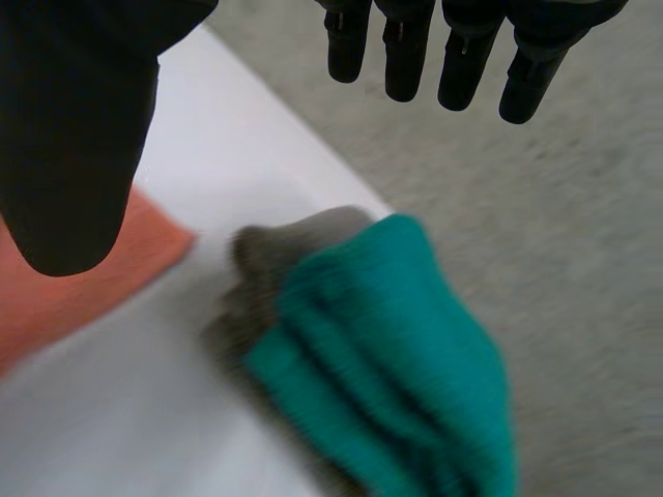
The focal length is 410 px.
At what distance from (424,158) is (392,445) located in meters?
0.471

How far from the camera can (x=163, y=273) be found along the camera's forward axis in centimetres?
26.6

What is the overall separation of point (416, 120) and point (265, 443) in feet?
1.568

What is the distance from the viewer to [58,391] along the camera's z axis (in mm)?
186

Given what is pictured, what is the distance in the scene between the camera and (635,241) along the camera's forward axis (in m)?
0.582

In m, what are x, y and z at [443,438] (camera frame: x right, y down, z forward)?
(0.055, 0.091, 0.191)

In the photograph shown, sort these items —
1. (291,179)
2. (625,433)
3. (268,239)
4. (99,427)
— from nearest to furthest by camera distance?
(99,427) → (268,239) → (291,179) → (625,433)

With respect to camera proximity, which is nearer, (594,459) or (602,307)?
(602,307)

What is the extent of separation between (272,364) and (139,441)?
0.073 meters

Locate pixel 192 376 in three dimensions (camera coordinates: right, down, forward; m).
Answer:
(-0.079, 0.076, 0.236)

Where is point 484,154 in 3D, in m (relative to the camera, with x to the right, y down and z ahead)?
(0.222, -0.129, 0.579)

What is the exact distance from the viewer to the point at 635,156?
1.750 feet

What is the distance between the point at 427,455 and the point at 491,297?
1.735 feet

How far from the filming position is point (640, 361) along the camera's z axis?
2.180ft

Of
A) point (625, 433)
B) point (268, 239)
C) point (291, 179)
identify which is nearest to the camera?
point (268, 239)

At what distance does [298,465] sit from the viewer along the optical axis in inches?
9.74

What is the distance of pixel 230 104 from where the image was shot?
0.488 m

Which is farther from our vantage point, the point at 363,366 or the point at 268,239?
the point at 268,239

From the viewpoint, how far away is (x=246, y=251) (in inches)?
9.90

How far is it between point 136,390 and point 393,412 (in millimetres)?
132

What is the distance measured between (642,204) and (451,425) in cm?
54.8

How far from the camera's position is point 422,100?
56.6 cm

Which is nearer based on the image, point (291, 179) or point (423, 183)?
point (291, 179)
